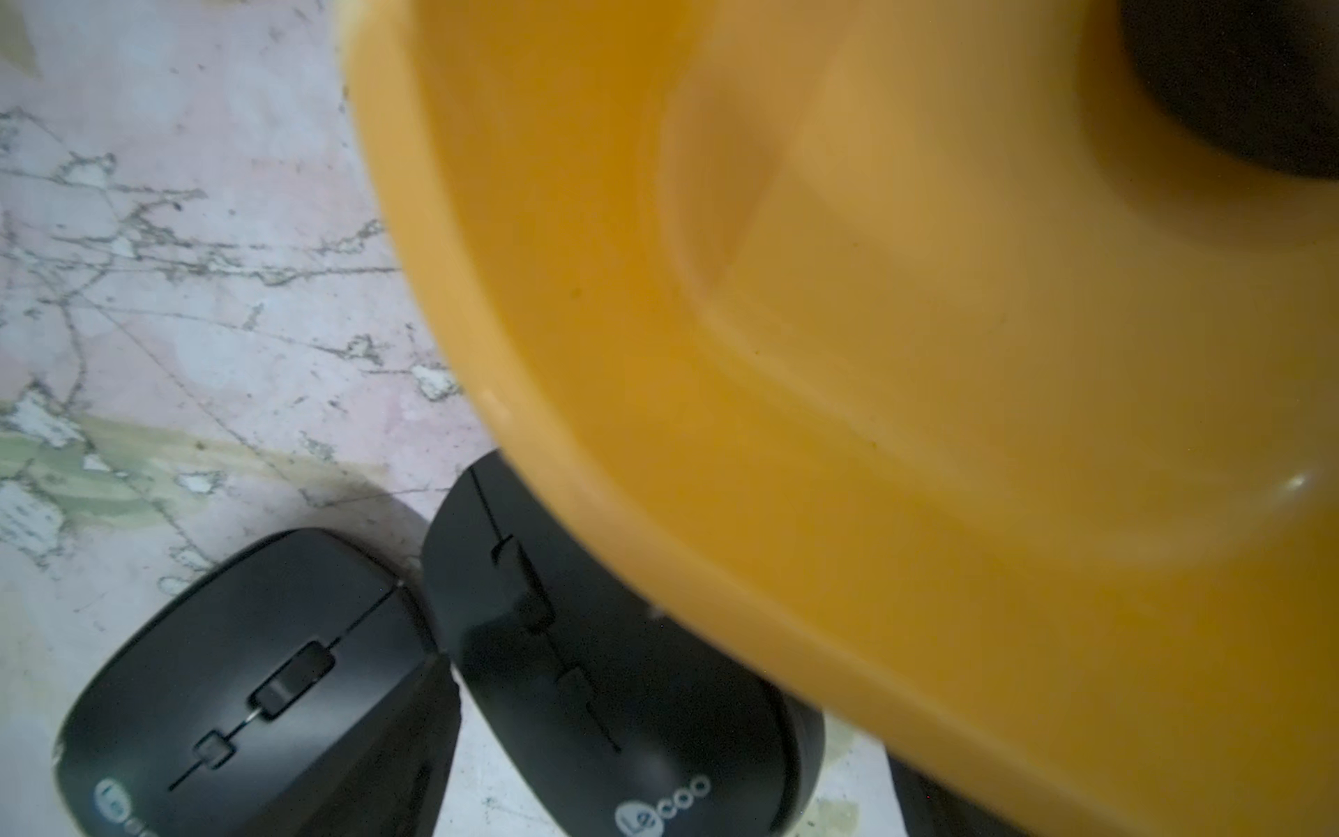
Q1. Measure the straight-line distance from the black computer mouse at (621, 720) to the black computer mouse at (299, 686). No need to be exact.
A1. That's roughly 3 inches.

